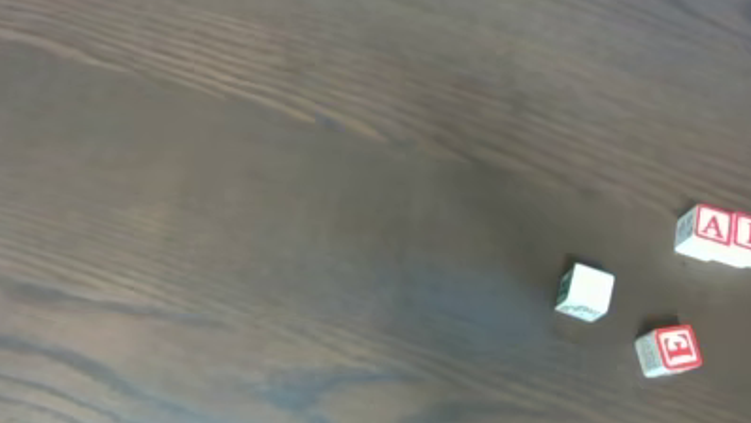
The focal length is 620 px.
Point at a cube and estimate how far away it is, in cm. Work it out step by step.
Location: (587, 284)
Opposite edges: (561, 285), (610, 301)
Apparent size = √((610 − 561)² + (301 − 285)²) = 52 px
Actual size ≈ 3.6 cm
Depth = focal length × actual size / apparent size = 620 × 3.6 / 52 = 42.9 cm
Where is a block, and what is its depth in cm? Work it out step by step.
Location: (667, 346)
Opposite edges: (661, 330), (675, 373)
Apparent size = √((675 − 661)² + (373 − 330)²) = 45 px
Actual size ≈ 3.2 cm
Depth = focal length × actual size / apparent size = 620 × 3.2 / 45 = 44.1 cm
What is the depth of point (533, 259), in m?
0.480
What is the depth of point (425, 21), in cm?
54.2
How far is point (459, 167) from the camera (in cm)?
50.0
